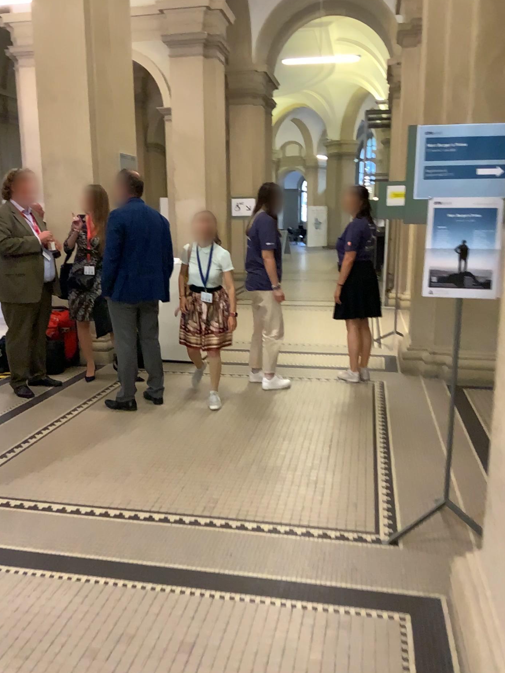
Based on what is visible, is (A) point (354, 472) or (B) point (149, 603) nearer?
(B) point (149, 603)

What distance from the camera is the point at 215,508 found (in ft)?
9.67

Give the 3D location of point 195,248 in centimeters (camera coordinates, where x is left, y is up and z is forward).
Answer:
(43, 68, 448)

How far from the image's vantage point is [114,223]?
4.17m

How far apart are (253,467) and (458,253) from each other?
1.71 m

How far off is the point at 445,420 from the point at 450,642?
227 cm

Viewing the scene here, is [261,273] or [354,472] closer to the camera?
[354,472]

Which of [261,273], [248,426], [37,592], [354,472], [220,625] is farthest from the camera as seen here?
[261,273]

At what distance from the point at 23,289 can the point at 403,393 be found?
10.4 feet

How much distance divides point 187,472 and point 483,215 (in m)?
2.07

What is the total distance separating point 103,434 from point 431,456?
6.99ft

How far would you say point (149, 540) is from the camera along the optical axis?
265 cm

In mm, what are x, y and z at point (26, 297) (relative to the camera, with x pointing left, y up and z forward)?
(1800, 310, 4640)

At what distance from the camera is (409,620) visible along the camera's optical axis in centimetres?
212

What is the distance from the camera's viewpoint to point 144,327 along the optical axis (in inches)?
177

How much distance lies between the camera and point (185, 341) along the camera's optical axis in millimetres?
4666

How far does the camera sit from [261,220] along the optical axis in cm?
467

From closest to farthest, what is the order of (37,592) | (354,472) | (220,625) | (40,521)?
1. (220,625)
2. (37,592)
3. (40,521)
4. (354,472)

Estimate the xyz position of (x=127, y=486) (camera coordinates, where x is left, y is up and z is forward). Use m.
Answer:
(0.67, -0.81, 3.17)

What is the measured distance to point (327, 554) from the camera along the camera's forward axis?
253 cm

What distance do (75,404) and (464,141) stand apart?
11.1ft

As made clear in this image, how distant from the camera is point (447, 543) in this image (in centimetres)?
261

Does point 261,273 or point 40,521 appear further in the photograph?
point 261,273
